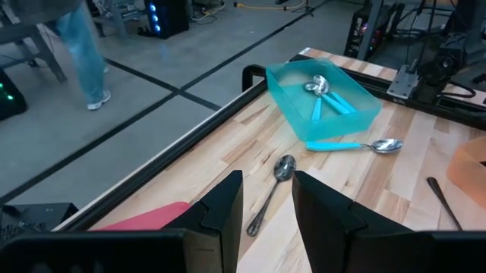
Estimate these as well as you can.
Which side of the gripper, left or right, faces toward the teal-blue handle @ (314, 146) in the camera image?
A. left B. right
B
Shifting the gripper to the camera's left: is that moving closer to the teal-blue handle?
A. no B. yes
A
